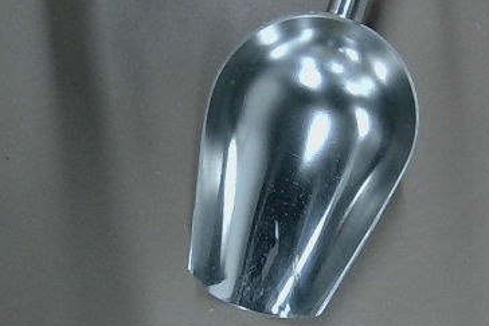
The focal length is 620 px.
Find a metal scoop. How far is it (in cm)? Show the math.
Location: (310, 116)
Opposite edges: (209, 105), (414, 139)
Size in the image = √((414 - 209)² + (139 - 105)²) = 208 px
True size ≈ 9.6 cm
Distance from the camera = focal length · true size / size in the image = 620 · 9.6 / 208 = 28.6 cm
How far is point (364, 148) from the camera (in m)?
0.292
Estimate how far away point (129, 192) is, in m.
0.323
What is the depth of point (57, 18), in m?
0.318
